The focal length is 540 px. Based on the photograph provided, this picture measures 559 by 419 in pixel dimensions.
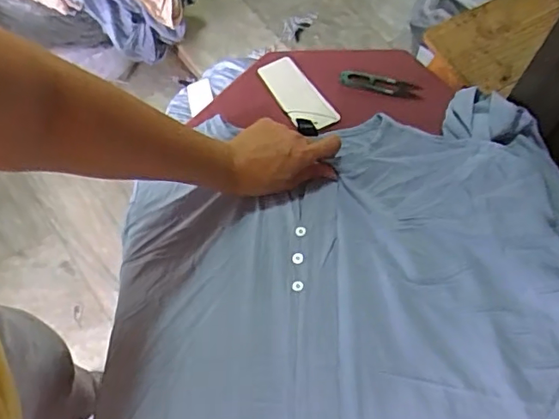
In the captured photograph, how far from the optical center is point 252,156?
1.857 feet

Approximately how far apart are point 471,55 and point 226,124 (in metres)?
0.689

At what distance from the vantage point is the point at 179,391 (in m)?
0.494

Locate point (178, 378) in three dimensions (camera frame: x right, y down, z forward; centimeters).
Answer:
(-9.4, 15.7, 50.0)

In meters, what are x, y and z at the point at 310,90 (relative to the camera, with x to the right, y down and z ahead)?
(0.038, -0.147, 0.663)

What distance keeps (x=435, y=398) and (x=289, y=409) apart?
0.133 metres

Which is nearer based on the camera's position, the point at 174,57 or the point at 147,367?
the point at 147,367

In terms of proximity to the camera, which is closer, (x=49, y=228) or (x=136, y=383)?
(x=136, y=383)

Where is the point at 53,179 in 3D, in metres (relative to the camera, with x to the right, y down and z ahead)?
(-0.630, -0.085, 1.500)

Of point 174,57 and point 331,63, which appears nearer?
point 331,63

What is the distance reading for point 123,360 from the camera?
0.512 m

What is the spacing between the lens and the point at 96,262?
141.2 cm

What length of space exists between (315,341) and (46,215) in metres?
1.146

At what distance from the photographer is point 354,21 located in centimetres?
185.7

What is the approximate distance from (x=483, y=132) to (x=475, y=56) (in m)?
0.571

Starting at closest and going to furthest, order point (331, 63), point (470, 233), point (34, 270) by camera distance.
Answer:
point (470, 233)
point (331, 63)
point (34, 270)

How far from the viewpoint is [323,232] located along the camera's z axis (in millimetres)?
566

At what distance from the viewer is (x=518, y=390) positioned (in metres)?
0.493

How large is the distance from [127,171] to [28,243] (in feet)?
3.660

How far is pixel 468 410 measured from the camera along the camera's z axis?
484 mm

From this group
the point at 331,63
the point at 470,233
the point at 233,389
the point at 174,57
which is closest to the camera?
the point at 233,389

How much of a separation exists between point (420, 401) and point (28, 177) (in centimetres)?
130.6

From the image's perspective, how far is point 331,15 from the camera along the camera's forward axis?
1.853m
